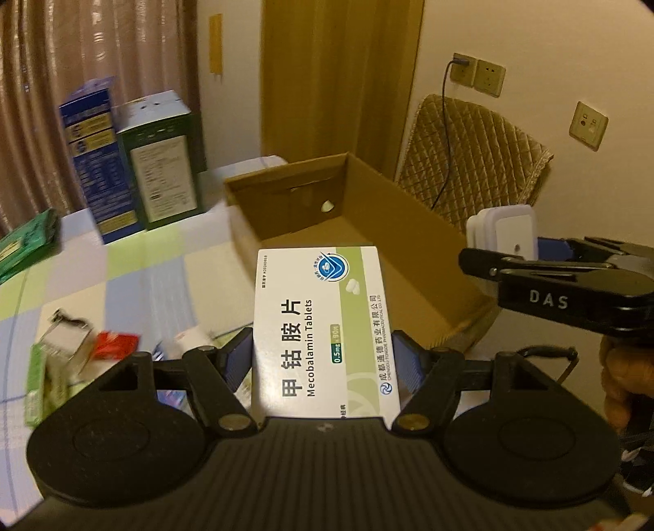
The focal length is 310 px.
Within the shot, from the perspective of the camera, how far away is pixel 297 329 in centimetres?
14.8

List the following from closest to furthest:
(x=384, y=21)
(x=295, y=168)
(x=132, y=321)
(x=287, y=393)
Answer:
(x=287, y=393) < (x=132, y=321) < (x=295, y=168) < (x=384, y=21)

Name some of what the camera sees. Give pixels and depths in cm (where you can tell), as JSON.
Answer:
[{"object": "blue carton", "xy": [96, 163], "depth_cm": 37.8}, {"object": "red wrapper", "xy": [113, 343], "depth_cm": 31.4}, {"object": "open cardboard box", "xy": [413, 229], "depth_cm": 41.3}, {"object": "green box", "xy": [39, 384]}, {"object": "green carton", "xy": [164, 168], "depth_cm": 45.3}]

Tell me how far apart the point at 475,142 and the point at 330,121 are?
40.0 cm

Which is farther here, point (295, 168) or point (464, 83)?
point (464, 83)

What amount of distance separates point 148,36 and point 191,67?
0.889 ft

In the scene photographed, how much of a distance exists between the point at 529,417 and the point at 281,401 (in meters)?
0.106

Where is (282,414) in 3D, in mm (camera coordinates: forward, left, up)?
(125, 19, -69)

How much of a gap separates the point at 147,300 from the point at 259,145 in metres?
0.511

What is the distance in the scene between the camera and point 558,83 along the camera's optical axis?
0.461 m

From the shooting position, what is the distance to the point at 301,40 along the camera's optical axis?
58.4 centimetres

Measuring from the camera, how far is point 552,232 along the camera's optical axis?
0.629 meters

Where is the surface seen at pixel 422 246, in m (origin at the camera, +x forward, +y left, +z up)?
(0.407, -0.134, 0.022)

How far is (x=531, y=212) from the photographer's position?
0.198m

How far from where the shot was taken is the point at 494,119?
0.620 metres

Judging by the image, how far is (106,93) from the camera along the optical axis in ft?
1.052

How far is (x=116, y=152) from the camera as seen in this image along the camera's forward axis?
1.282 feet

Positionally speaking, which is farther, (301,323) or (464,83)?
(464,83)
